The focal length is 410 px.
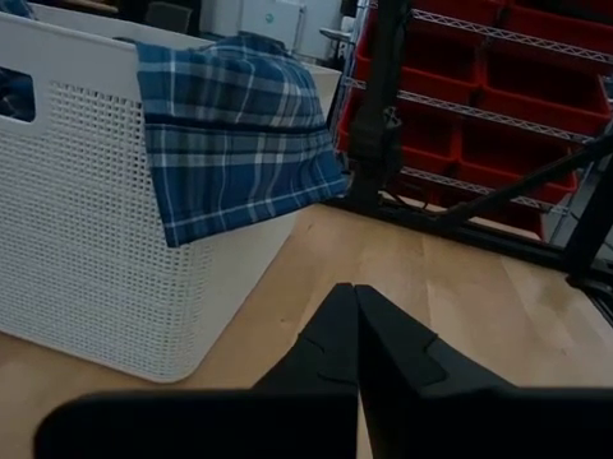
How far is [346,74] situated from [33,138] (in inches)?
65.84

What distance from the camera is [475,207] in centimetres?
66.5

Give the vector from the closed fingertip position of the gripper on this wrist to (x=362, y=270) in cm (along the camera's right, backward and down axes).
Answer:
(5.6, -40.5, 3.2)

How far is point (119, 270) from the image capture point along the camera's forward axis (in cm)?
25.4

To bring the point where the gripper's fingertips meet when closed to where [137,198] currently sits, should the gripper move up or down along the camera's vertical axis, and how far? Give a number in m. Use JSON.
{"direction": "up", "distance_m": 0.037}

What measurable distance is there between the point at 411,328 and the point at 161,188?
6.60 inches

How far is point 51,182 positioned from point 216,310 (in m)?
0.137

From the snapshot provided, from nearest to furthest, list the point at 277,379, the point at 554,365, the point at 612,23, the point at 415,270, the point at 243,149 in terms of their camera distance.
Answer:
the point at 277,379, the point at 243,149, the point at 554,365, the point at 415,270, the point at 612,23

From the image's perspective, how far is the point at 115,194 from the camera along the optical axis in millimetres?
237

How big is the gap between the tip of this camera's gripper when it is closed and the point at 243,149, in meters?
0.156

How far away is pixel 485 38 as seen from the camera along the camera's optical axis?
4.846ft

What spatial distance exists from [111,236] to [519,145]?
1.979 m

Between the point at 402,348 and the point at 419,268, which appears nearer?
the point at 402,348

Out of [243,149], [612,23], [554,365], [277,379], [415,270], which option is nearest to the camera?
[277,379]

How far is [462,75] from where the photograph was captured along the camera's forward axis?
1.639 meters

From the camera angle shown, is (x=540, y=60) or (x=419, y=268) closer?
(x=419, y=268)

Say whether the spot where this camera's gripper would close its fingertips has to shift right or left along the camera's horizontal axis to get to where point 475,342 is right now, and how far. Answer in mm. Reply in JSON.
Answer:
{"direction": "right", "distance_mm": 161}

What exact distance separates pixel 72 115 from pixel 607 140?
664 mm

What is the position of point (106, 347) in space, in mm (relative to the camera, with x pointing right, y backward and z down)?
(-137, -285, 81)

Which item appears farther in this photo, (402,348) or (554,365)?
(554,365)

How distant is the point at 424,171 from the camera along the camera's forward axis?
1.846 m

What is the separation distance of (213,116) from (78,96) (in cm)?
7.2

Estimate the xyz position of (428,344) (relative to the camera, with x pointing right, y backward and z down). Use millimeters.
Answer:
(21, -71, 20)

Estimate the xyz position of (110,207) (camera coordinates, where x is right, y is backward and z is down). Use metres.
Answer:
(-0.113, -0.241, -0.013)

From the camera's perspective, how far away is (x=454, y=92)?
1.653 meters

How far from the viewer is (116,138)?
8.79 inches

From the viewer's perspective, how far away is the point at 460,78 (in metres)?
1.640
